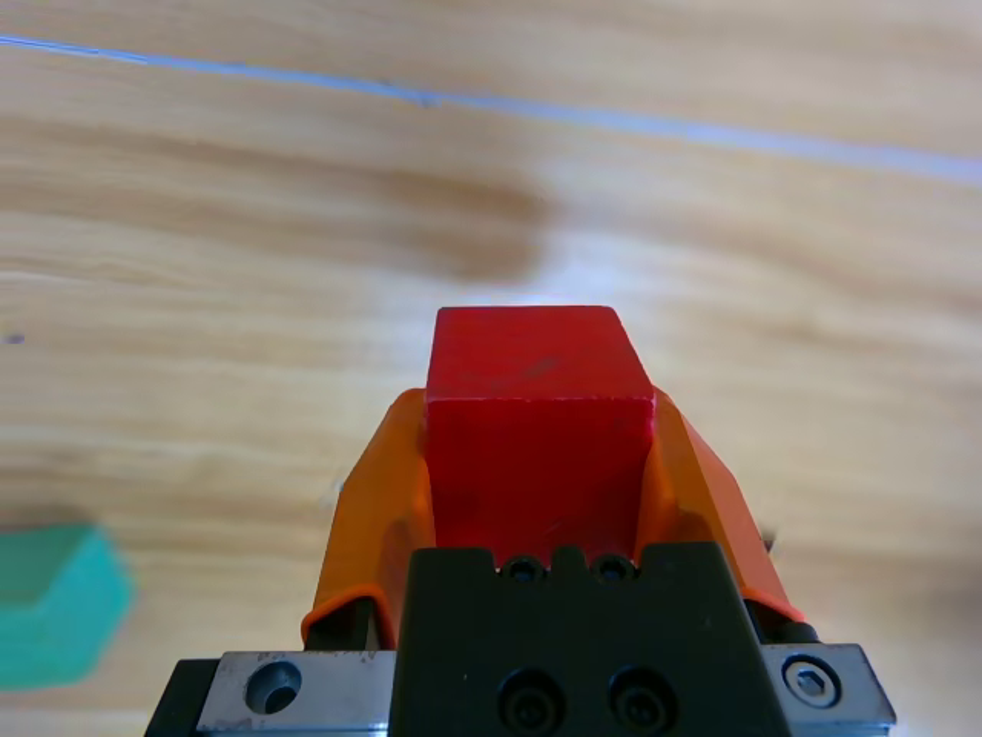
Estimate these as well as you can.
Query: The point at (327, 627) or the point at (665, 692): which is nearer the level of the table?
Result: the point at (327, 627)
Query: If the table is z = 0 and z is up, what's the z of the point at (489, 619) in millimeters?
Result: 140 millimetres
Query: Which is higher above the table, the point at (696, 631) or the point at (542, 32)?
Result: the point at (696, 631)
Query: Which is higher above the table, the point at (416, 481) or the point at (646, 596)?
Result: the point at (646, 596)
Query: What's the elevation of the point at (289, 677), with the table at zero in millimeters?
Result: 138 millimetres
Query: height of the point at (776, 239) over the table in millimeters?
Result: 0 millimetres
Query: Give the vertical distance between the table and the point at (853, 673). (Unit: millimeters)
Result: 145 millimetres
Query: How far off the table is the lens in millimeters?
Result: 190 millimetres
